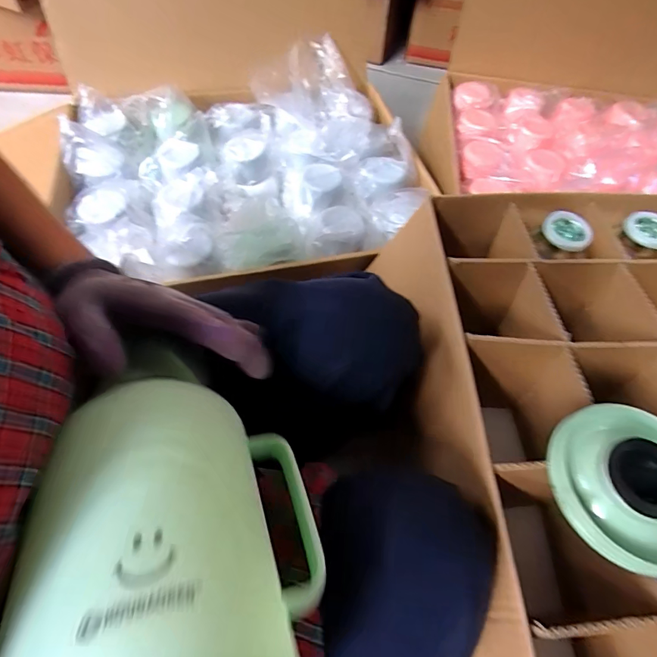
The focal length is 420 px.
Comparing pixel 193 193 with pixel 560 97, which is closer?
pixel 193 193

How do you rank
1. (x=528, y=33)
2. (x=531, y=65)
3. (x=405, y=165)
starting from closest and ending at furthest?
(x=405, y=165)
(x=528, y=33)
(x=531, y=65)

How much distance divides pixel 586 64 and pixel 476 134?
0.754 metres

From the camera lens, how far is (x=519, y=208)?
0.568 meters

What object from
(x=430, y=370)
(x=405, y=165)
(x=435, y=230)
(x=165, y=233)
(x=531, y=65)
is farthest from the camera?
(x=531, y=65)

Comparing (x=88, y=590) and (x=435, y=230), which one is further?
(x=435, y=230)

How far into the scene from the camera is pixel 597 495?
35.7 centimetres

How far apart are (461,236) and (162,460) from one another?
52.9 cm

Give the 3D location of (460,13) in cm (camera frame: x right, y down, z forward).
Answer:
(43.0, -103.0, 125.1)

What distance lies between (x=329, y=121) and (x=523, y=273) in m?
0.477

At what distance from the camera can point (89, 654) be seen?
169mm

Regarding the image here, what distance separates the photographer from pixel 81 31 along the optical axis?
2.701 ft

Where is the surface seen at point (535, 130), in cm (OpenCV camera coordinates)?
(47.1, -45.4, 89.1)

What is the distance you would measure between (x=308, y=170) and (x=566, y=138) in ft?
1.961

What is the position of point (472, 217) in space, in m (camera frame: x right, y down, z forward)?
(0.208, -0.163, 0.579)

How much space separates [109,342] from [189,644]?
17.1 cm

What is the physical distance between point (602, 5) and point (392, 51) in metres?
0.653

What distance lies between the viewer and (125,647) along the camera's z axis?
0.558ft

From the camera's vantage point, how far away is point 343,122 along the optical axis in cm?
75.0

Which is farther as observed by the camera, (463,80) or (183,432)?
(463,80)

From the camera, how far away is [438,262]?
476mm

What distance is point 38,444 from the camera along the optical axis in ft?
0.730

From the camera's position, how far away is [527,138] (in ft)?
2.893
